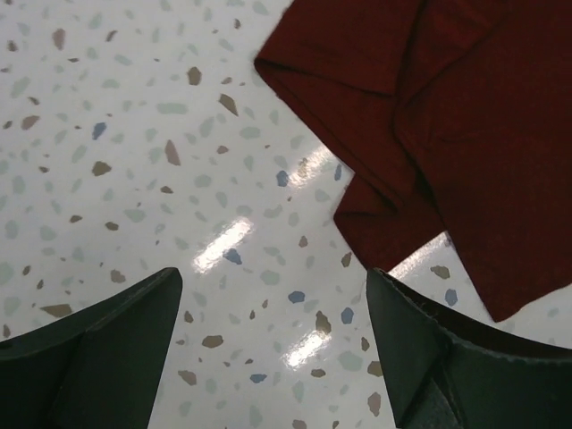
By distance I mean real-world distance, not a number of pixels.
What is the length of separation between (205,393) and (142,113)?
283mm

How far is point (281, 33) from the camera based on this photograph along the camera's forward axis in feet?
1.101

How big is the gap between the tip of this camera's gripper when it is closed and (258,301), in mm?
198

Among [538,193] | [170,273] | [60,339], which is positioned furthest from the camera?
[538,193]

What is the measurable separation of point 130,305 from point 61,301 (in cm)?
30.9

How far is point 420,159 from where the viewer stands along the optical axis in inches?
12.46

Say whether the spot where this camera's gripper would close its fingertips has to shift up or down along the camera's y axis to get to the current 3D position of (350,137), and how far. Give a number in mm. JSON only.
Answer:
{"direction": "up", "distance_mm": 101}

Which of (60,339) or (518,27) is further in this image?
(518,27)

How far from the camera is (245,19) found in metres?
0.344

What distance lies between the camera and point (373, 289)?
138 mm

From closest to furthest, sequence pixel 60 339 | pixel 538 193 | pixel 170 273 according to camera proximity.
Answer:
1. pixel 60 339
2. pixel 170 273
3. pixel 538 193

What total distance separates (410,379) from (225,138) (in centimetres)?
29.0

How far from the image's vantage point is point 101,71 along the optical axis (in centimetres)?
34.7

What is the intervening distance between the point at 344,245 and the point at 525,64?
0.801 feet

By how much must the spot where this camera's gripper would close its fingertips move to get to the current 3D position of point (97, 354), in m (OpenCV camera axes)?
(-0.039, 0.009, -0.065)

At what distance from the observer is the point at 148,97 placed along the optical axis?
345 mm

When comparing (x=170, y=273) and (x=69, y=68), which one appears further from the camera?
(x=69, y=68)

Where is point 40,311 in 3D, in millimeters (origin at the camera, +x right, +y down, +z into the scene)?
(-251, 94, 344)

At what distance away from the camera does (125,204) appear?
34.3 cm

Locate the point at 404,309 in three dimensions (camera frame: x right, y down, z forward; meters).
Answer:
(0.033, 0.027, 0.101)

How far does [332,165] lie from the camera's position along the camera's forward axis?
1.106ft

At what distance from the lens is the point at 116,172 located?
344 mm

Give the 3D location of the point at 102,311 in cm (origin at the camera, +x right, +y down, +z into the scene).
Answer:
(-5.2, 2.6, 9.5)

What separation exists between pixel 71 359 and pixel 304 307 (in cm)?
27.4

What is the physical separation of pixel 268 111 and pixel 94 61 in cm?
18.5

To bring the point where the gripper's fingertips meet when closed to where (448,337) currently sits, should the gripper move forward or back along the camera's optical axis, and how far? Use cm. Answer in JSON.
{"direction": "back", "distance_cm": 7.0}
